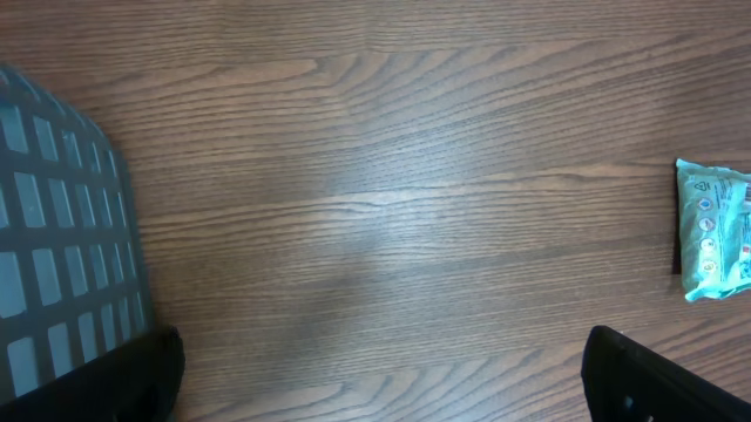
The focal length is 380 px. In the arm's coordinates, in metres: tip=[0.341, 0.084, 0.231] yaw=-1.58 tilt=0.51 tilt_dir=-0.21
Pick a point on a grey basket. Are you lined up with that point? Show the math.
Grey basket: pixel (76, 308)
Going straight down, the gripper lands at: (345, 263)
Offset right in the picture: about -0.143 m
Offset up in the picture: about -0.013 m
Picture right, in the arm's axes = (cos(yaw), sin(yaw)) = (cos(-1.58), sin(-1.58)) = (-0.009, -1.000)
Picture up, in the arm's axes = (-sin(yaw), cos(yaw)) = (1.000, -0.009)
Move = offset right * picture right + offset up * picture up = -0.143 * (-0.009, -1.000) + (-0.013) * (1.000, -0.009) = (-0.012, 0.143) m
Goal = tip + move = (0.341, 0.084) + (-0.012, 0.143) = (0.329, 0.227) m
Distance to move = sqrt((-0.012)^2 + 0.143^2) = 0.144 m
Lined up (within 0.02 m)? 0.144 >= 0.02, so no
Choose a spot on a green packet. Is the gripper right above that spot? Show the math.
Green packet: pixel (712, 186)
Going straight down, the gripper lands at: (345, 263)
Offset right in the picture: about 0.345 m
Offset up in the picture: about 0.071 m
Picture right, in the arm's axes = (cos(yaw), sin(yaw)) = (cos(-1.58), sin(-1.58)) = (-0.009, -1.000)
Picture up, in the arm's axes = (-sin(yaw), cos(yaw)) = (1.000, -0.009)
Move = offset right * picture right + offset up * picture up = 0.345 * (-0.009, -1.000) + 0.071 * (1.000, -0.009) = (0.068, -0.346) m
Goal = tip + move = (0.341, 0.084) + (0.068, -0.346) = (0.409, -0.262) m
Distance to move = sqrt(0.068^2 + (-0.346)^2) = 0.353 m
Lined up (within 0.02 m)? 0.353 >= 0.02, so no
